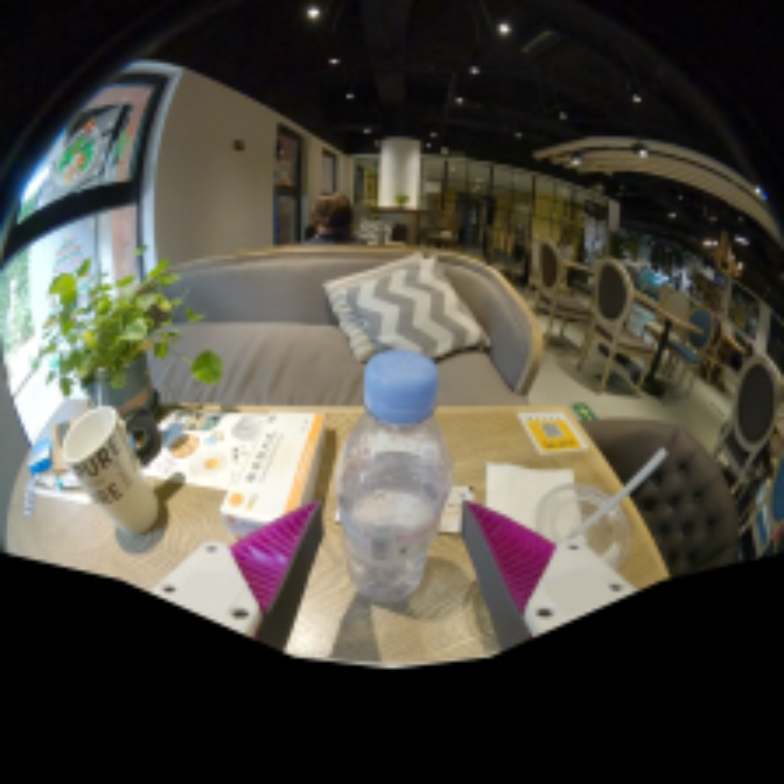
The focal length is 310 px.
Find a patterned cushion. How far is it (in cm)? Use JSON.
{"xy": [411, 302], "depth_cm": 105.4}
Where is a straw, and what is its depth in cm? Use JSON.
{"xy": [649, 467], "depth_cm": 13.0}
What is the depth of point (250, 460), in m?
0.29
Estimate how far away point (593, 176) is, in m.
3.82
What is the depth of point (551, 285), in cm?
232.6
